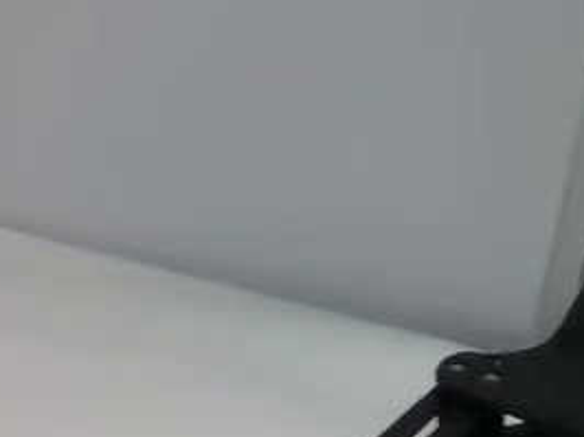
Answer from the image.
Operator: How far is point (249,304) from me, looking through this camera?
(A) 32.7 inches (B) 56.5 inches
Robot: A
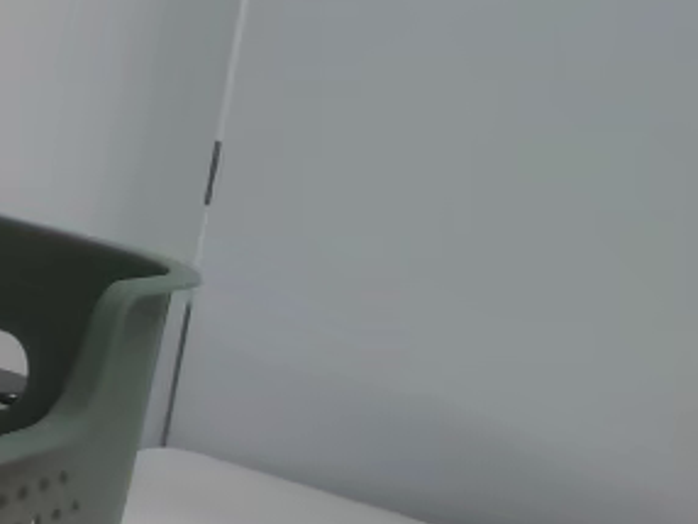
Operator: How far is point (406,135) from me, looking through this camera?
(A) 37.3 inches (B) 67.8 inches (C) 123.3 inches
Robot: A
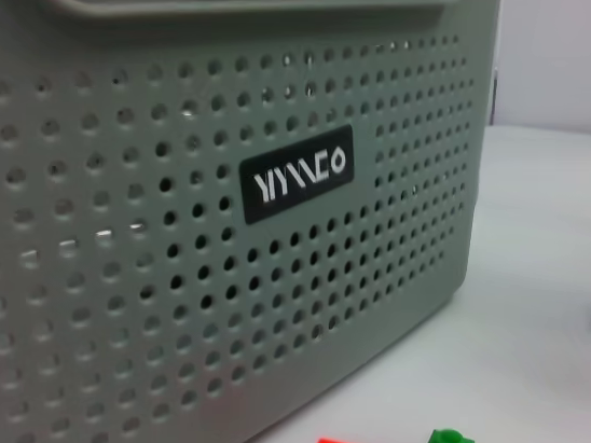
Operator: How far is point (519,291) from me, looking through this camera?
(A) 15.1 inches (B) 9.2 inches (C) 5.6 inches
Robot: A
